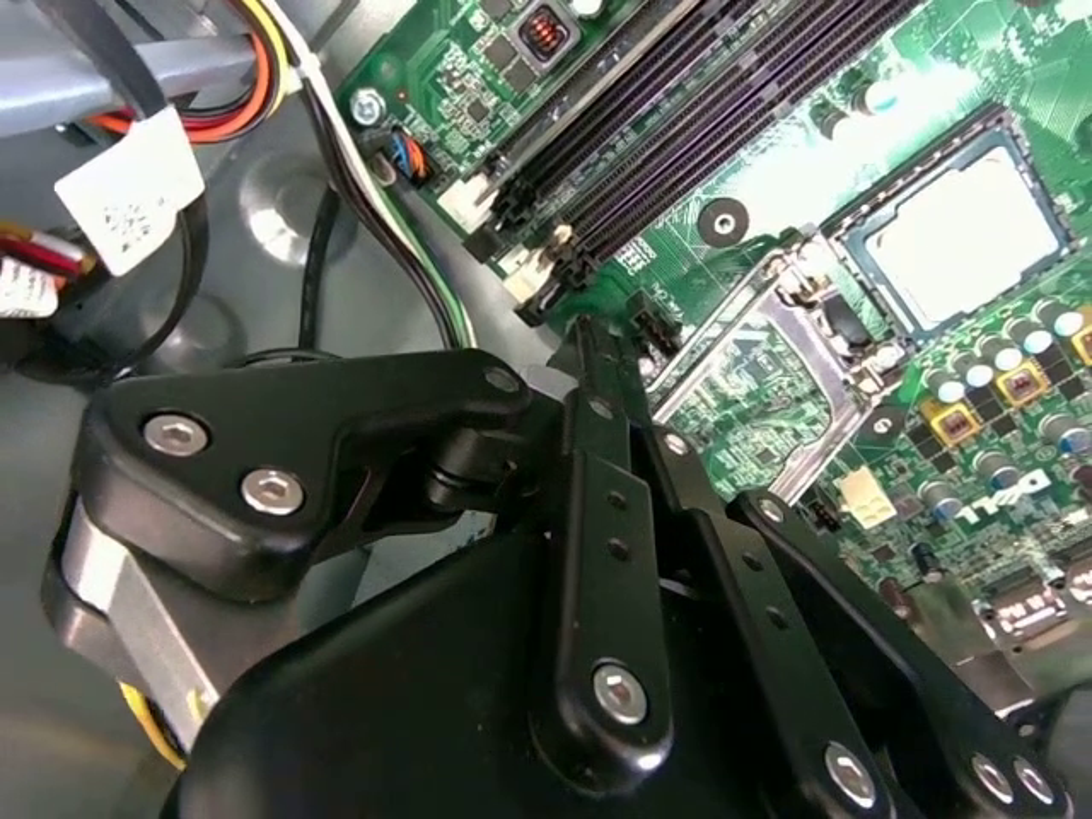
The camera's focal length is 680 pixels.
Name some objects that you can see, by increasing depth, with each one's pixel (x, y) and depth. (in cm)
black cable: [144, 91]; 8.9 cm
multicolored wire bundle: [53, 255]; 11.3 cm
multicolored wire bundle: [234, 120]; 12.6 cm
multicolored wire bundle: [410, 157]; 14.1 cm
multicolored wire bundle: [352, 180]; 15.2 cm
green motherboard: [879, 301]; 16.4 cm
black cable: [330, 205]; 16.9 cm
black cable: [284, 355]; 19.5 cm
black cable: [87, 359]; 19.6 cm

